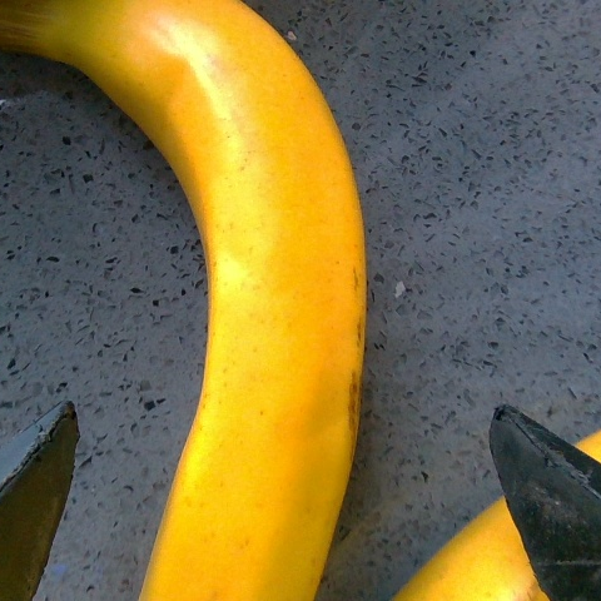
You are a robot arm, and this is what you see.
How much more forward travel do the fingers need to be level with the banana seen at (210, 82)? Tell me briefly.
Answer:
That'd be 1.5 inches.
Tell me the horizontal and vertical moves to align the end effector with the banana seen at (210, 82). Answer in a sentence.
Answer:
Move 0.6 inches to the left and 2.3 inches up to align with the banana seen at (210, 82).
